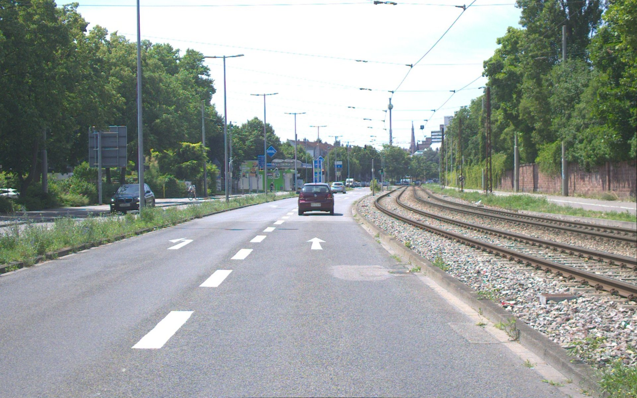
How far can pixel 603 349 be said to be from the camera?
8556mm

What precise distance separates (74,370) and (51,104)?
55.5m

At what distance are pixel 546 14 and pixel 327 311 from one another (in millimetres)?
62496

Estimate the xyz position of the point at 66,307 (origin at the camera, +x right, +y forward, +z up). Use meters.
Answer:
(-3.03, 13.83, -1.36)

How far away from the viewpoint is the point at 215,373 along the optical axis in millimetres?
9038

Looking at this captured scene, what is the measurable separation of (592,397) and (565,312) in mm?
4297

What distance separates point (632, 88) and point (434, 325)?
41.8 meters

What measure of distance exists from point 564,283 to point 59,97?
50416 mm

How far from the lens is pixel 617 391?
23.8ft

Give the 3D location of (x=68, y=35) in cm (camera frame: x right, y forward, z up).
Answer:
(-1382, 6345, 886)

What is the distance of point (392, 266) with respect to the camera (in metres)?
20.4

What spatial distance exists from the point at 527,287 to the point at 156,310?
491 centimetres

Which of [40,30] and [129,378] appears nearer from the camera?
[129,378]

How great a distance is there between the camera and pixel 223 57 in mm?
65415

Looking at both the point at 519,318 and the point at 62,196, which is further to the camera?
the point at 62,196

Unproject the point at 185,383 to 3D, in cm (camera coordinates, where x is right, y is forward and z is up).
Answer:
(-99, 863, -142)

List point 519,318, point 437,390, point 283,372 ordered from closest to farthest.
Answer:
point 437,390 < point 283,372 < point 519,318

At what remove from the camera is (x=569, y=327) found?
11.1 metres

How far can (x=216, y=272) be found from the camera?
1894cm

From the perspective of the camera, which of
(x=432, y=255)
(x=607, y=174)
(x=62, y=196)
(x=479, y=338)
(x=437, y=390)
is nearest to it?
(x=437, y=390)

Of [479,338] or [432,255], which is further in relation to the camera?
[432,255]

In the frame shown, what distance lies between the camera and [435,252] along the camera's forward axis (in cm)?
2261

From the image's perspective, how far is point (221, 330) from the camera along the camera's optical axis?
1174 centimetres
